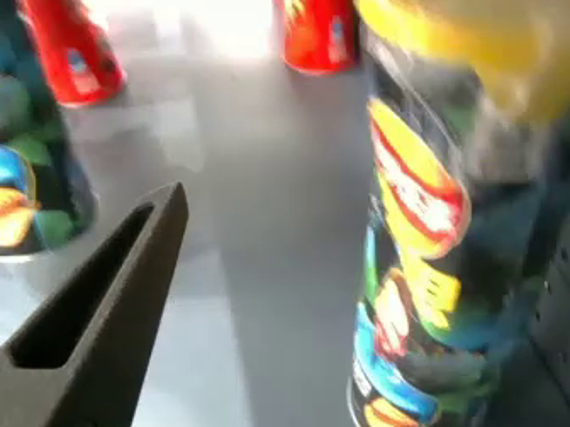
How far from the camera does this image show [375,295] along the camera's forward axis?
189 millimetres

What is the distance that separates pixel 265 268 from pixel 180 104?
20.6 cm

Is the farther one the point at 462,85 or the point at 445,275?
the point at 445,275

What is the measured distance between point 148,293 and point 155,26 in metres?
0.554

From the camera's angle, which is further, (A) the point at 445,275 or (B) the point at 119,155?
(B) the point at 119,155

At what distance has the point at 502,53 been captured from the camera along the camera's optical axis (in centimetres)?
10.3

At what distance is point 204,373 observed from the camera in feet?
0.996

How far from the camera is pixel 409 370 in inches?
7.46

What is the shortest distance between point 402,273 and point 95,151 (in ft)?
1.134

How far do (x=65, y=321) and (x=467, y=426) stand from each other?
0.600ft

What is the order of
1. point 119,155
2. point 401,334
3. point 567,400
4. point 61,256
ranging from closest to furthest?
1. point 401,334
2. point 567,400
3. point 61,256
4. point 119,155

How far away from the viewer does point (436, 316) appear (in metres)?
0.163

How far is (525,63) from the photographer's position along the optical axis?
0.337 feet

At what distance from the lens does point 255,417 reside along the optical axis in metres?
0.282

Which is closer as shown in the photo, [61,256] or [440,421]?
[440,421]

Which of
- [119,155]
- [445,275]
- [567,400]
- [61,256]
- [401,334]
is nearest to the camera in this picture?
[445,275]

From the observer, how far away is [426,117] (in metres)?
0.121

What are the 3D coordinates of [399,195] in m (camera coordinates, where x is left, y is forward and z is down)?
(-0.031, 0.145, -0.005)

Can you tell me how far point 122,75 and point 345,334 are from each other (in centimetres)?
32.6

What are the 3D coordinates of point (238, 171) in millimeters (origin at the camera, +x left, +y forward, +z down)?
(33, 420, -31)

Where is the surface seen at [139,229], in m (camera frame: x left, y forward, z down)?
(0.027, 0.109, 0.003)

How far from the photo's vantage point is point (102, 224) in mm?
389

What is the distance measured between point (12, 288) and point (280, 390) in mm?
176
